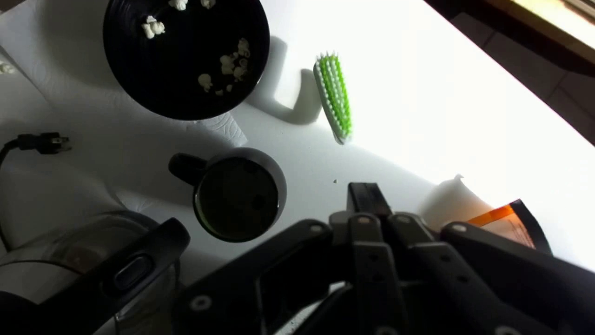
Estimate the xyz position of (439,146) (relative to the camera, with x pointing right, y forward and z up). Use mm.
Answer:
(191, 465, 30)

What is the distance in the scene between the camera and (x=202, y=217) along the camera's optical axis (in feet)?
1.15

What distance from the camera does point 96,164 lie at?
436mm

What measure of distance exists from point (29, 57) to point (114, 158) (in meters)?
0.15

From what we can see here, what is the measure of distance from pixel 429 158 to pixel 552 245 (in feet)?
0.73

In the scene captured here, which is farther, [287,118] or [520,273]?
[287,118]

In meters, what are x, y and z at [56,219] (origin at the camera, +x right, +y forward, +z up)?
(-0.313, 0.440, -0.065)

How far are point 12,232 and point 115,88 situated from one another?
0.747 ft

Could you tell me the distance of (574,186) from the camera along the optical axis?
0.48 m

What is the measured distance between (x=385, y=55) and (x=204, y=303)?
42.9cm

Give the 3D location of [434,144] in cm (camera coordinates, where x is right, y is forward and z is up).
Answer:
(18.3, 46.4, 3.3)

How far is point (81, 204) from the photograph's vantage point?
17.31 inches

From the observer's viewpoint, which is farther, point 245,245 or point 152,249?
point 245,245

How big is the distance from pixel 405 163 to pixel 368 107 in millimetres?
91

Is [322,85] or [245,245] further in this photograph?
[245,245]

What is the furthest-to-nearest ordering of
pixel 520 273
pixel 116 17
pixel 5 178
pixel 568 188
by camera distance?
pixel 568 188, pixel 5 178, pixel 116 17, pixel 520 273

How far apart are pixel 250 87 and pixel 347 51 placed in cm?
14.5

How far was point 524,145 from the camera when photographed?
470 millimetres

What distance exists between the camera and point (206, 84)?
16.71 inches

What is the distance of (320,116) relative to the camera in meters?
0.45

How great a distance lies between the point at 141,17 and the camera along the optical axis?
0.41m

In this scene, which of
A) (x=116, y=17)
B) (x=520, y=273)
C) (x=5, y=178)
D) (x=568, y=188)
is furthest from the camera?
(x=568, y=188)

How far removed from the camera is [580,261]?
491 millimetres
